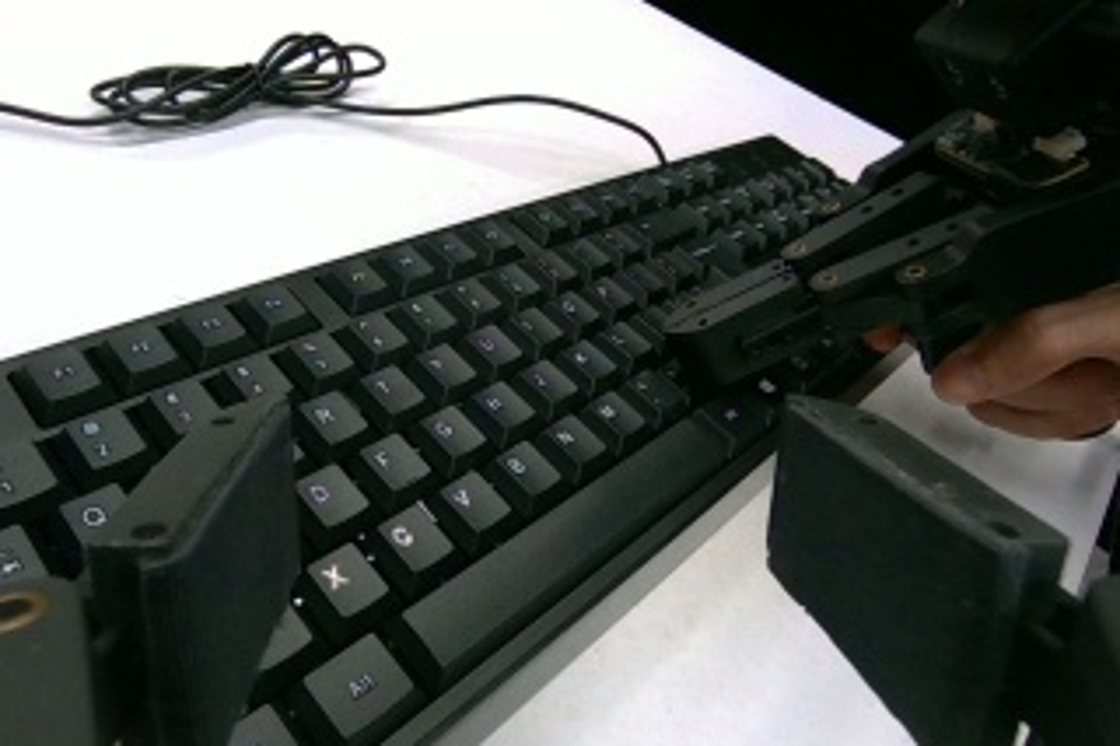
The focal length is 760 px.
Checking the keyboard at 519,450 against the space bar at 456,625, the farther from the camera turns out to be the keyboard.
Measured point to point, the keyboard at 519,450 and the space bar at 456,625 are 0.053 m apart.
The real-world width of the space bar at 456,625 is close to 0.017 m.
